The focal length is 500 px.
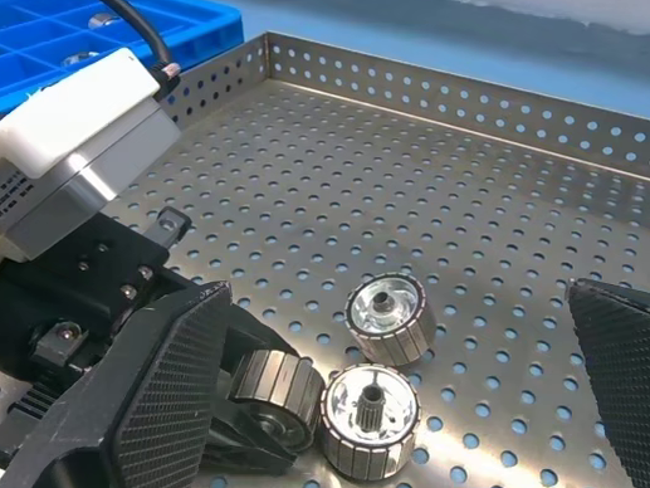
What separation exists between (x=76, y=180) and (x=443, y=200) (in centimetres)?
25.4

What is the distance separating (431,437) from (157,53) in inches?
7.00

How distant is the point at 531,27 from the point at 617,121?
26.3cm

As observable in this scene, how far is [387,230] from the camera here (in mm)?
302

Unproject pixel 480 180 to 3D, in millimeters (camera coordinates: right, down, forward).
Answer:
(109, -44, 341)

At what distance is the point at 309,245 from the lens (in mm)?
292

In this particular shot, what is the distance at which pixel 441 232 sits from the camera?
0.303m

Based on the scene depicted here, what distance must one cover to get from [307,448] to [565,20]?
22.31 inches

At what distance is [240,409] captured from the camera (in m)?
0.175

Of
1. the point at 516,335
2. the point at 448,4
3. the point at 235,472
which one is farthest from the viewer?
the point at 448,4

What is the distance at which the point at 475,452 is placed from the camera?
20.0 centimetres

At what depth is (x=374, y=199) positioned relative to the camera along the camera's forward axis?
0.321m

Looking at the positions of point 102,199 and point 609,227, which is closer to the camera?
point 102,199

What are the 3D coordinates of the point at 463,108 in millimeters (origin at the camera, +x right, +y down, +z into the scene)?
(107, -105, 379)

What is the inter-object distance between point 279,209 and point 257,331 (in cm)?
12.3

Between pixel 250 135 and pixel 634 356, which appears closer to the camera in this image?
pixel 634 356

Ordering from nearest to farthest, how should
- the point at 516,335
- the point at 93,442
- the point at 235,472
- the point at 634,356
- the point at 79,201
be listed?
1. the point at 93,442
2. the point at 634,356
3. the point at 79,201
4. the point at 235,472
5. the point at 516,335

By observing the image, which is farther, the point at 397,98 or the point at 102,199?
the point at 397,98

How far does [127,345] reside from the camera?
0.072m

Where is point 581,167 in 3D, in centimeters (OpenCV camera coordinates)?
(18.8, -5.6, 35.4)

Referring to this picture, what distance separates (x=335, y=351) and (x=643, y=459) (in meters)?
0.169

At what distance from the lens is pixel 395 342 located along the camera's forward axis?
213 millimetres

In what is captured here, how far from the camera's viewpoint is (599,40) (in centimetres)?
50.9
